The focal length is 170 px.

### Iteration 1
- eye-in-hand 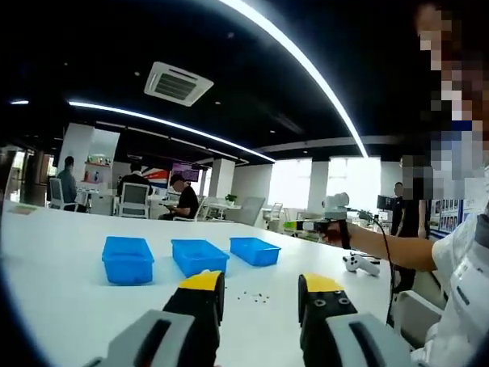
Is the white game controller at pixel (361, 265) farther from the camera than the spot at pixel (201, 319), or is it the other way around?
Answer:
the white game controller at pixel (361, 265)

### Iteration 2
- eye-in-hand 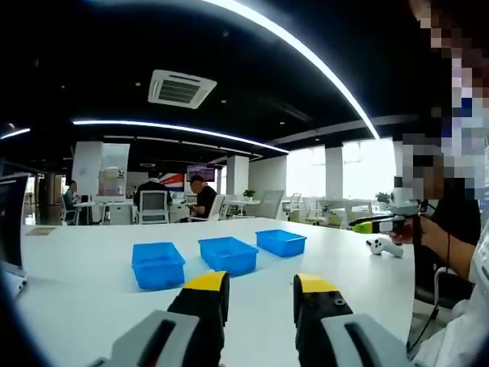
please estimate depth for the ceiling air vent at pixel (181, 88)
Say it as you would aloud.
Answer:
two hundred nine centimetres
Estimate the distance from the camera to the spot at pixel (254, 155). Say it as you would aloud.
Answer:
five hundred forty-three centimetres
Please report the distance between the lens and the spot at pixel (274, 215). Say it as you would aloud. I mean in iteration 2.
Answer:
one hundred sixty-six centimetres
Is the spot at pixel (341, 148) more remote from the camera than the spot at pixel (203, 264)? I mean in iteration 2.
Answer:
yep

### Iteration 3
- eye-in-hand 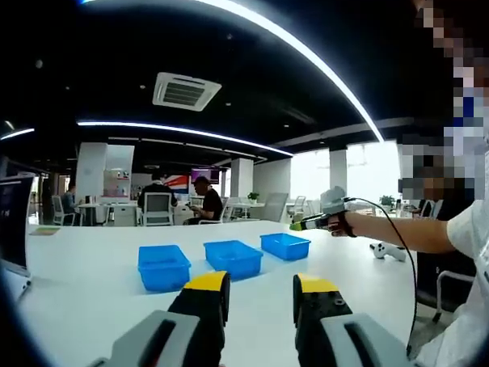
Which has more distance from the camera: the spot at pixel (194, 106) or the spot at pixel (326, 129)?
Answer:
the spot at pixel (326, 129)
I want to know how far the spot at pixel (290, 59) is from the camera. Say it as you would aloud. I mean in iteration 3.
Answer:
one hundred seventy-three centimetres
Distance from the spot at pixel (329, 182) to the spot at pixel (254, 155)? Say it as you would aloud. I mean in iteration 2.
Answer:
two hundred forty-five centimetres
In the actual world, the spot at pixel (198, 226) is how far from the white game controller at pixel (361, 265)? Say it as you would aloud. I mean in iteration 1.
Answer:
ninety-two centimetres
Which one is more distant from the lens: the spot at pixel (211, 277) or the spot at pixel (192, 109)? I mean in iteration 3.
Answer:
the spot at pixel (192, 109)
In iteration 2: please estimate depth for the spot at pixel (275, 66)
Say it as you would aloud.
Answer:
one hundred ninety-four centimetres
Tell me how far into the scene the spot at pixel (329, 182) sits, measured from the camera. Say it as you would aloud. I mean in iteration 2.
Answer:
four hundred twelve centimetres
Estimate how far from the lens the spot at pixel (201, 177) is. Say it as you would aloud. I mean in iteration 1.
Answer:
five hundred fifty-three centimetres
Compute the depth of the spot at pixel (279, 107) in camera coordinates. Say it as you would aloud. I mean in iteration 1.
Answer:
two hundred seventy-nine centimetres
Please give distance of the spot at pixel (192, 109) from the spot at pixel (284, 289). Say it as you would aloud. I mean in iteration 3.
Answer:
two hundred ninety-eight centimetres
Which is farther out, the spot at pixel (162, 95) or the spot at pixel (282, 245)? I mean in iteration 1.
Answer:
the spot at pixel (162, 95)
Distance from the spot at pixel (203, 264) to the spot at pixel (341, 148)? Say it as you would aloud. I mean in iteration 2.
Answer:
four hundred fifty-seven centimetres
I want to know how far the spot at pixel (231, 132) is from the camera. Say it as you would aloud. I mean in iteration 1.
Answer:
four hundred four centimetres
